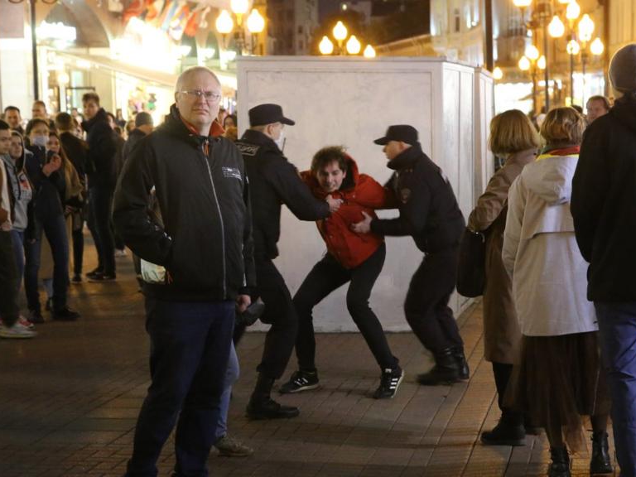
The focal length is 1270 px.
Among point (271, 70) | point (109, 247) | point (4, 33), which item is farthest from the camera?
point (4, 33)

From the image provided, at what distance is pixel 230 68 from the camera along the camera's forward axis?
57707mm

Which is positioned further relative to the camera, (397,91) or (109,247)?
(109,247)

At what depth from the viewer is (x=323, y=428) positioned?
7.28 m

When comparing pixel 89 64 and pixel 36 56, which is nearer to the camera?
pixel 36 56

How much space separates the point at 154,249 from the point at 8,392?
3647mm

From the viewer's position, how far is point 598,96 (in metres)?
12.7

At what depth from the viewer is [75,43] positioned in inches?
1546

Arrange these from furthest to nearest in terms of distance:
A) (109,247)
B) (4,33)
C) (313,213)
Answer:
(4,33) > (109,247) > (313,213)

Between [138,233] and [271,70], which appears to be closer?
[138,233]

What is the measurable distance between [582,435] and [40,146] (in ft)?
24.7

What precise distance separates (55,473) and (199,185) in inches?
74.7

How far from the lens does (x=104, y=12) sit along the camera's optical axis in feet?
132

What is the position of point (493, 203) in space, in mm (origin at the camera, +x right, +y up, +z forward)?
(958, 192, 6882)

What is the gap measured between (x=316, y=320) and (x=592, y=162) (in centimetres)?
570

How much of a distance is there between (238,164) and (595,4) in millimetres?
61147

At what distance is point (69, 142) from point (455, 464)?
832 centimetres

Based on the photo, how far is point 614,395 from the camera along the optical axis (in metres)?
5.39

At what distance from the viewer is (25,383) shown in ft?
29.0

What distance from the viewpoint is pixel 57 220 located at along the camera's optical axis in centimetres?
1184

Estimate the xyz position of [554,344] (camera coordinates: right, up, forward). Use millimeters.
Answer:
(1132, -510, 6051)

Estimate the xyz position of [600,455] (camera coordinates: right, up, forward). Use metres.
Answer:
(1.37, -1.05, 6.12)

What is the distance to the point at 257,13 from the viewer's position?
2362 centimetres
